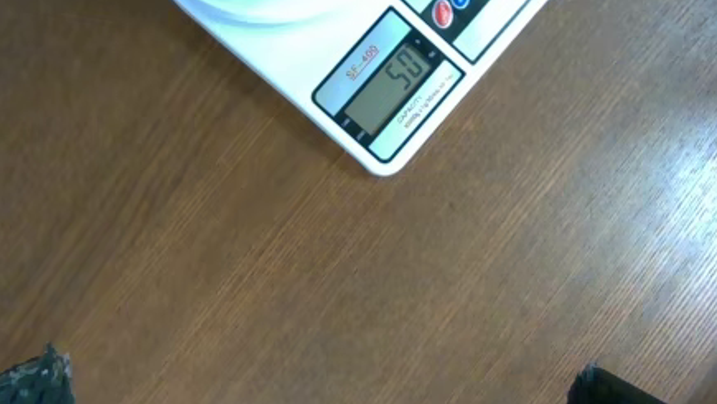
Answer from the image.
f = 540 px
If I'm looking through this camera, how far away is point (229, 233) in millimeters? 298 millimetres
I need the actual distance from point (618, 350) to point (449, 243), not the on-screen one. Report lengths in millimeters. 109 millimetres
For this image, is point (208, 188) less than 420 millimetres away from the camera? Yes
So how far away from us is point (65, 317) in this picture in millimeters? 291 millimetres
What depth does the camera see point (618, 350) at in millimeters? 300 millimetres
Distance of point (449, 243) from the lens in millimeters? 302 millimetres
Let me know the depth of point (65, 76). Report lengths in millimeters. 304 millimetres
